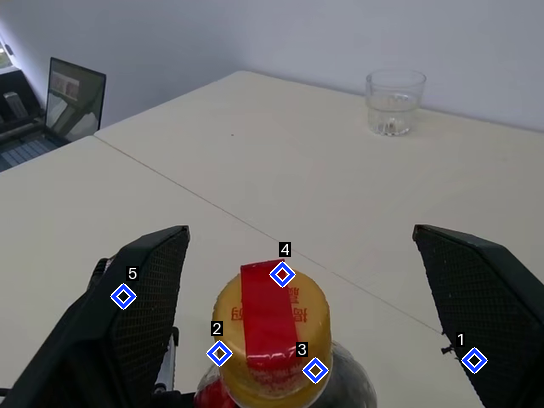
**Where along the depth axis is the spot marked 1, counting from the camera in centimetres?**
About 7.5 cm.

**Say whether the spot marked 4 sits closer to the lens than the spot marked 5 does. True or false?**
False.

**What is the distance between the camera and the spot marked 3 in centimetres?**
About 7.8 cm.

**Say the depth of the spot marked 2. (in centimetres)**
About 8.0 cm.

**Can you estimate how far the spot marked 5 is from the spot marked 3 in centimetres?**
About 4.6 cm.

